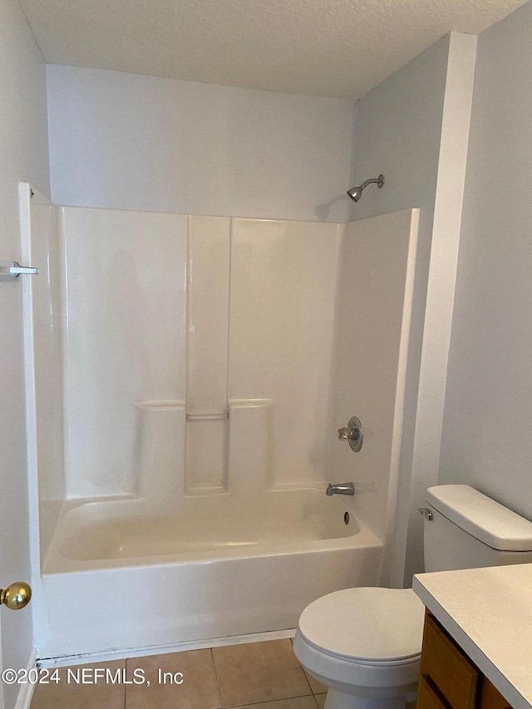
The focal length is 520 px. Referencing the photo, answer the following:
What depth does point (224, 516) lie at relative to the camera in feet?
8.71

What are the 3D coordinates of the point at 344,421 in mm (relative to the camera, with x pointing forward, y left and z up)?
(2605, -393, -337)

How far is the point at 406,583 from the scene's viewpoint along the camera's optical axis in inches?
81.6

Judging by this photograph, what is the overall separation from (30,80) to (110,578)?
6.12ft

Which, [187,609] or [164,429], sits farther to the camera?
[164,429]

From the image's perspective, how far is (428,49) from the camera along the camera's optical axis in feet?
6.22

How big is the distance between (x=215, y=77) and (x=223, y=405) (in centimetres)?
152

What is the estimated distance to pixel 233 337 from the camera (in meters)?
2.60

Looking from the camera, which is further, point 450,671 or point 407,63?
point 407,63

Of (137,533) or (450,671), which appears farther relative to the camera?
(137,533)

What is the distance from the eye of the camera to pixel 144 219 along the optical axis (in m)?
2.41

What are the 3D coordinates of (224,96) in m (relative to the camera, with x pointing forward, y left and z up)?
(2.40, 0.19, 1.18)

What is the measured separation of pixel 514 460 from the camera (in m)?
1.59

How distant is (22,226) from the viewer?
173 centimetres

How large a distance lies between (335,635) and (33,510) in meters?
1.15

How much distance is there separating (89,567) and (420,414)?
4.50 ft

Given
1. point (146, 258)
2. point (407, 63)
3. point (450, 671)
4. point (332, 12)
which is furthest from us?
point (146, 258)

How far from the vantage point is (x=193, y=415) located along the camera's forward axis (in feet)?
8.57

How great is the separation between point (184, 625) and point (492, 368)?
1.52 metres

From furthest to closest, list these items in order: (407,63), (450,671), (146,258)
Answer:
1. (146,258)
2. (407,63)
3. (450,671)

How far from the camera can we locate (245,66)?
214 centimetres

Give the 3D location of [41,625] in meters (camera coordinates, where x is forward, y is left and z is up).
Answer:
(1.94, 0.84, -1.01)

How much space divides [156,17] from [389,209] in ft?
3.67
